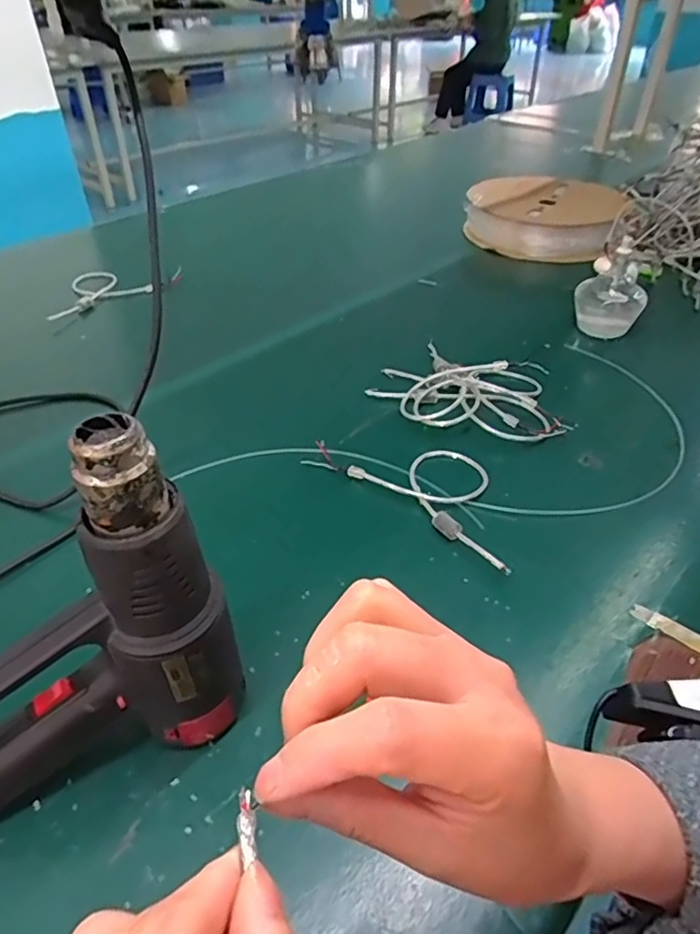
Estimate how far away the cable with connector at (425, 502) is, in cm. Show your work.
Edge pixels: (301, 460), (508, 573)
Actual span ≈ 23.0 cm
Apparent span = √((508 - 301)² + (573 - 460)²) = 236 px
Focal length ≈ 600 px
Distance from the camera = focal length × actual span / apparent span = 600 × 23.0 / 236 = 58.5 cm
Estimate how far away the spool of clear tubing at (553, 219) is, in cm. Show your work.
Edge pixels: (465, 194), (621, 212)
Actual span ≈ 29.5 cm
Apparent span = √((621 - 465)² + (212 - 194)²) = 157 px
Distance from the camera = focal length × actual span / apparent span = 600 × 29.5 / 157 = 112.7 cm
